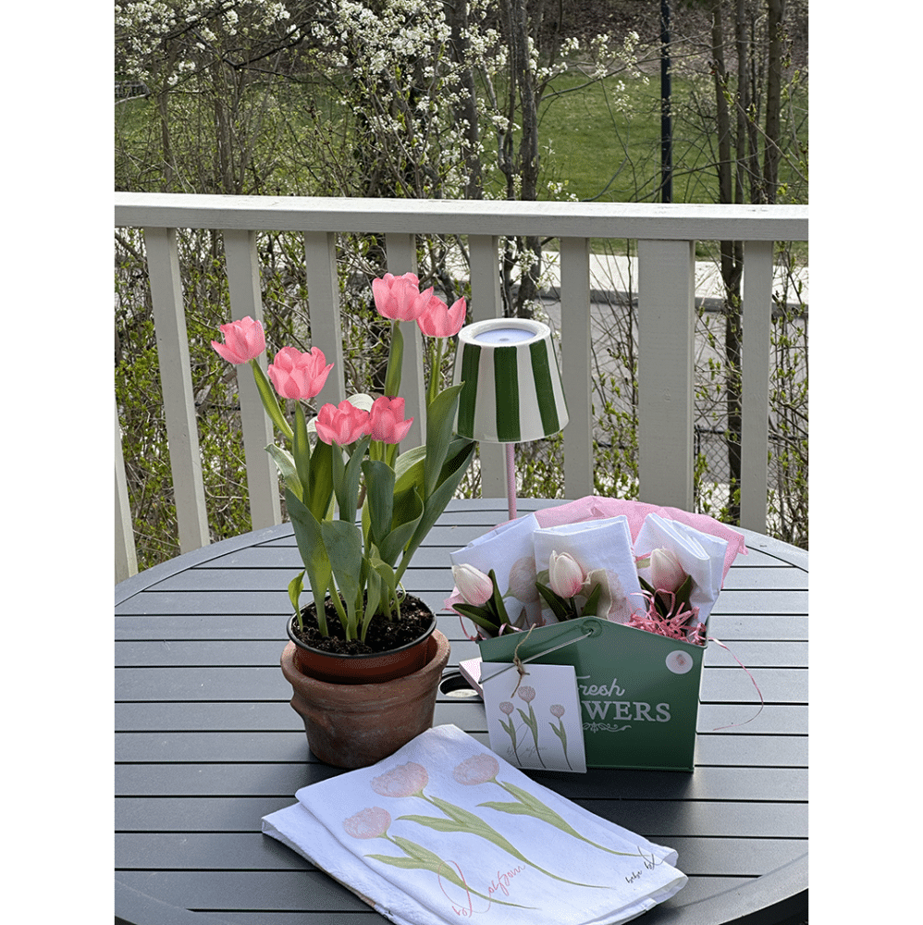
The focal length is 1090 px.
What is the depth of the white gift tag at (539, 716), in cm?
103.4
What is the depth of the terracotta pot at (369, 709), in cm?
105.2
